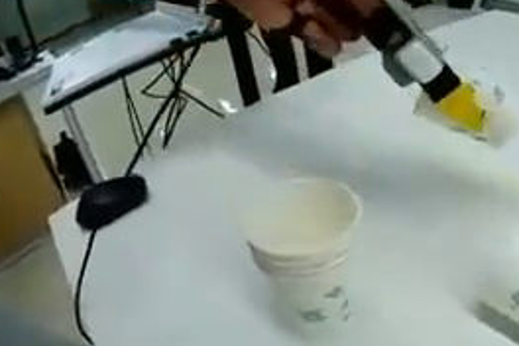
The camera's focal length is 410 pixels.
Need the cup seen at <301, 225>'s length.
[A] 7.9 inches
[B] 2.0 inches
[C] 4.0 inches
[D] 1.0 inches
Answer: C
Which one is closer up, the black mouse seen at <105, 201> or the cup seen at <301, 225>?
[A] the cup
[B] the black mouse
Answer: A
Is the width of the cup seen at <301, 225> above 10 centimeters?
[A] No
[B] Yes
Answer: A
